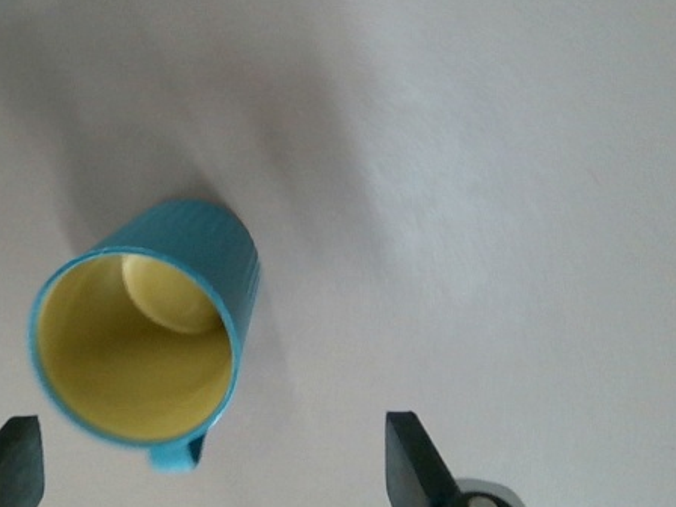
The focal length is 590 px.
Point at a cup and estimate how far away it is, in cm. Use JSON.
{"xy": [139, 325], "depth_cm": 29.4}
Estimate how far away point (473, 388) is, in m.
0.299
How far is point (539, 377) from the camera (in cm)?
29.3
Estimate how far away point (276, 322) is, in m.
0.305
